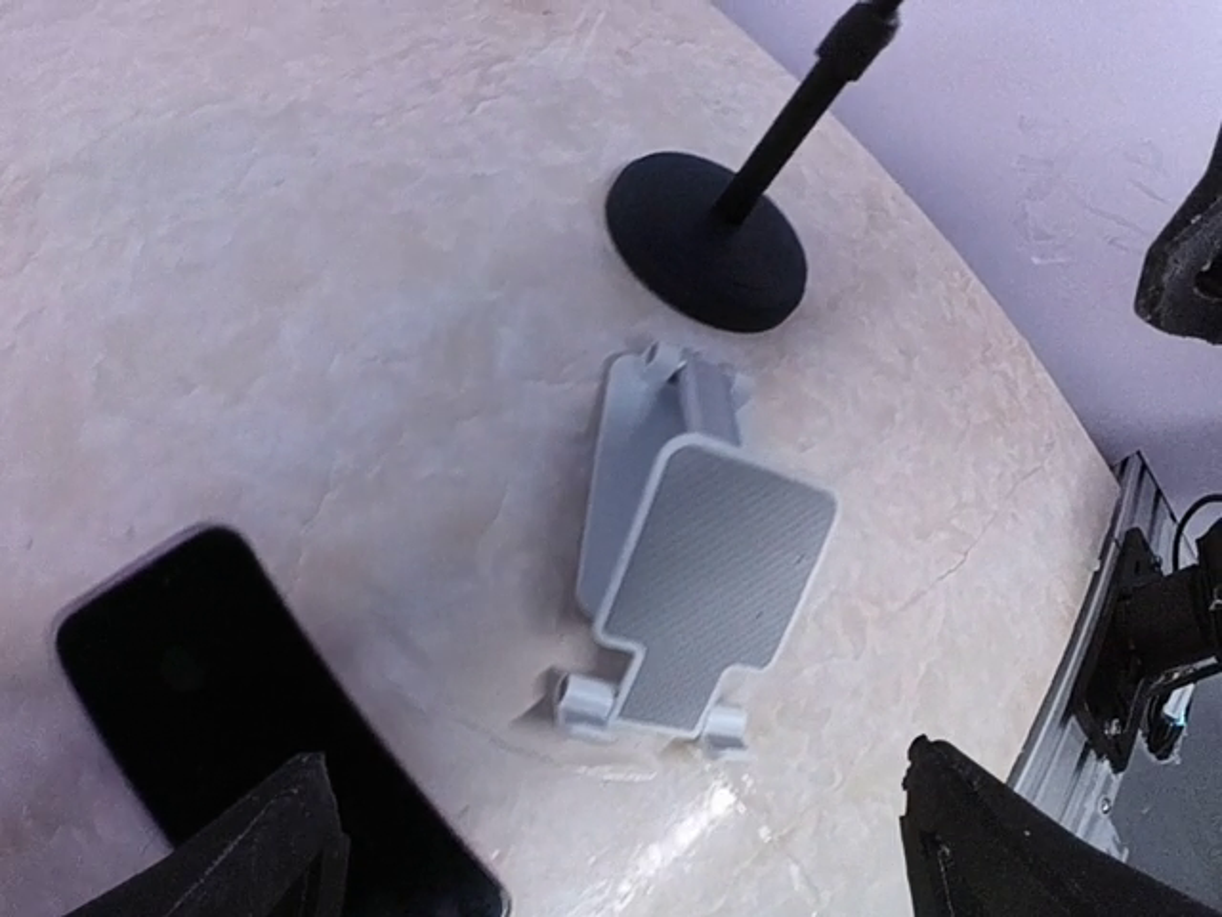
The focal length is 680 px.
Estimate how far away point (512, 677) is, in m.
0.20
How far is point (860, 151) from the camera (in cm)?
47.6
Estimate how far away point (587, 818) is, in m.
0.19
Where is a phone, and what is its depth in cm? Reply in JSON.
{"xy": [201, 682], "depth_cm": 15.7}
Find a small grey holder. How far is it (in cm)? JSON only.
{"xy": [701, 545], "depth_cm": 19.5}
